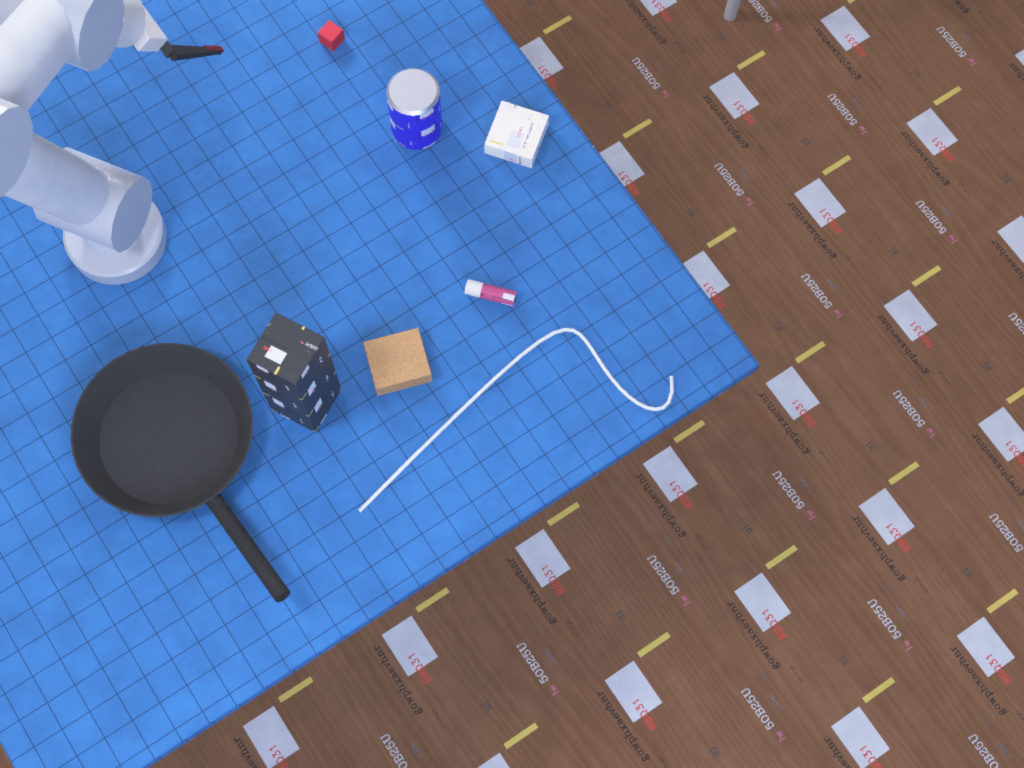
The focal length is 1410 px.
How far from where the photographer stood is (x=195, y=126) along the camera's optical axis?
205.3 cm

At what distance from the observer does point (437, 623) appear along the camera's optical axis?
2700 mm

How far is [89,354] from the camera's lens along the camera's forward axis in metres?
1.941

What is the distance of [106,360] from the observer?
1.939 m

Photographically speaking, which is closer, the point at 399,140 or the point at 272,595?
the point at 272,595

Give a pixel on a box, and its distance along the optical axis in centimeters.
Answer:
(516, 134), 202.5 centimeters

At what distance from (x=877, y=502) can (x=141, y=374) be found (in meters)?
1.521

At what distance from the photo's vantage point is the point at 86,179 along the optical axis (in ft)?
5.722

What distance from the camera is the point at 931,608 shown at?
2724 mm

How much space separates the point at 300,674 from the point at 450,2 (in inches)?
50.55

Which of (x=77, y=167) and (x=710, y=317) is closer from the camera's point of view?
(x=77, y=167)

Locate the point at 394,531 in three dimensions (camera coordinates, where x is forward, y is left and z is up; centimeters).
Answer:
(187.1, 15.6, -19.6)

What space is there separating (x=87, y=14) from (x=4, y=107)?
25.5 cm

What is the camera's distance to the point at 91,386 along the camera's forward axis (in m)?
1.883

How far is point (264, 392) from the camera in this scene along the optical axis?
184.1 cm

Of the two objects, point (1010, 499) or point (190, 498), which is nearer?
point (190, 498)

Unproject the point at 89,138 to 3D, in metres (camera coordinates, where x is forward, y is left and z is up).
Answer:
(2.044, 0.612, 0.355)

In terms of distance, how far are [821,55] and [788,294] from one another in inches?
22.62
